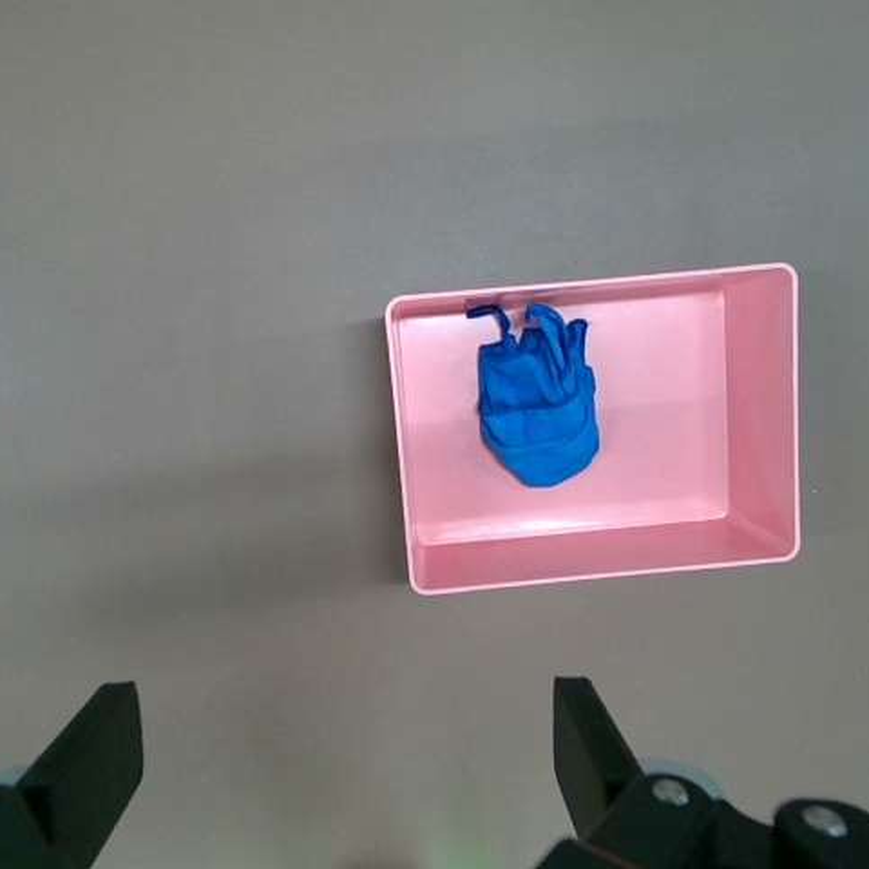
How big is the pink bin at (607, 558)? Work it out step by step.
True span ~ 33.2 cm
Edges: (399, 446), (794, 413)
Span in pixels = sqrt((794 - 399)**2 + (446 - 413)**2) = 396 px
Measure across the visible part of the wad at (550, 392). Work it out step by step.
True span ~ 10.3 cm
Edges: (479, 400), (596, 387)
Span in pixels = sqrt((596 - 479)**2 + (400 - 387)**2) = 118 px
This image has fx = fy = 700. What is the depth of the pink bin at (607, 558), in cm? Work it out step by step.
Distance from the camera = focal length * true span / span in pixels = 700 * 33.2 / 396 = 58.7 cm
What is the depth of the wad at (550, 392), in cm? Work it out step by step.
Distance from the camera = focal length * true span / span in pixels = 700 * 10.3 / 118 = 61.1 cm
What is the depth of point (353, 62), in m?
0.603
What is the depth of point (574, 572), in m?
0.579
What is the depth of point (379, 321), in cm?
63.6
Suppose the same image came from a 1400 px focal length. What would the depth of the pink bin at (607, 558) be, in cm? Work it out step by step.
Distance from the camera = focal length * true span / span in pixels = 1400 * 33.2 / 396 = 117.4 cm
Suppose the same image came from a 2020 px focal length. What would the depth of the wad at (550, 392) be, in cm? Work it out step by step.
Distance from the camera = focal length * true span / span in pixels = 2020 * 10.3 / 118 = 176.3 cm
